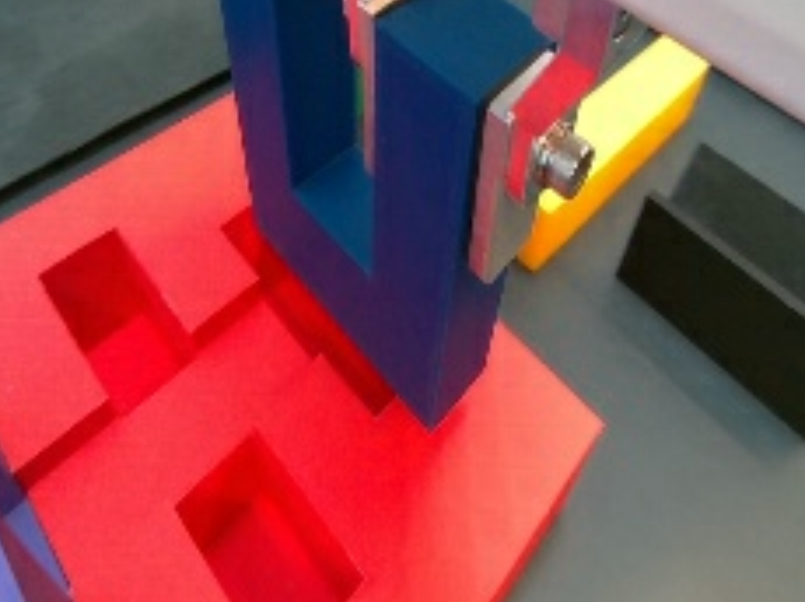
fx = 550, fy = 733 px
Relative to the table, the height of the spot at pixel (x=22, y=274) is five centimetres.
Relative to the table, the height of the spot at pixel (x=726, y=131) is zero centimetres.
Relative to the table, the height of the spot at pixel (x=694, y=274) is three centimetres.
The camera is twenty-three centimetres above the table.
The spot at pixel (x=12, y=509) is four centimetres above the table.
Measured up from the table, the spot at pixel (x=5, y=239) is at five centimetres.
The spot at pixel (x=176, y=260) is five centimetres above the table.
